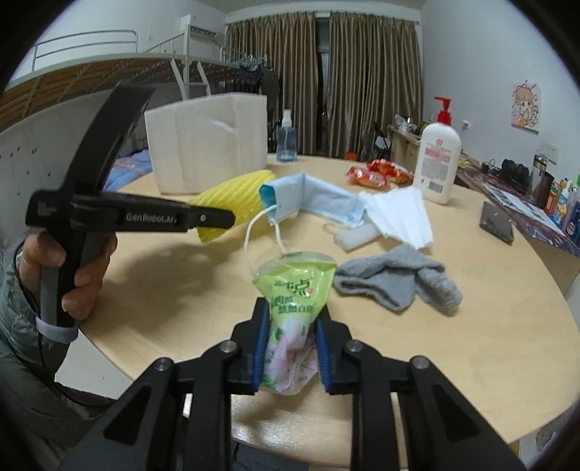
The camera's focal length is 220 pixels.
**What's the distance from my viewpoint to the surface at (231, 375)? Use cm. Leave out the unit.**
6.4

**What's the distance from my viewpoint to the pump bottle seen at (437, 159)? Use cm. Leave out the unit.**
29.9

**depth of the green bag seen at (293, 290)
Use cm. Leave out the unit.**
10.3

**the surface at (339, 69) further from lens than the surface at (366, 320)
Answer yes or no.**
Yes

